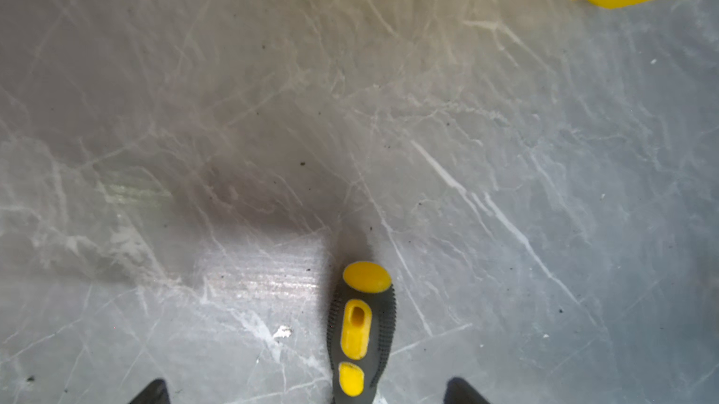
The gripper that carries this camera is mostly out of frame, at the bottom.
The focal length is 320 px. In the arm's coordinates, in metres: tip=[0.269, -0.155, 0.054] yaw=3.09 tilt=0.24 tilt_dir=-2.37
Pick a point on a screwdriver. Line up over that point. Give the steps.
Screwdriver: pixel (359, 355)
Spot straight below the gripper: (291, 308)
Offset right in the image ≈ 0.022 m
Offset up in the image ≈ -0.005 m
Image right, in the arm's axes = (cos(yaw), sin(yaw)) = (cos(3.09), sin(3.09)) = (-0.999, 0.052)
Image up, in the arm's axes = (-sin(yaw), cos(yaw)) = (-0.052, -0.999)
Move = offset right × image right + offset up × image up = 0.022 × (-0.999, 0.052) + (-0.005) × (-0.052, -0.999) = (-0.022, 0.006) m
Target = tip + move = (0.269, -0.155) + (-0.022, 0.006) = (0.247, -0.149) m
Length of the move = √((-0.022)² + 0.006²) = 0.023 m
Lined up already (within 0.02 m)? 0.023 ≥ 0.02, so no
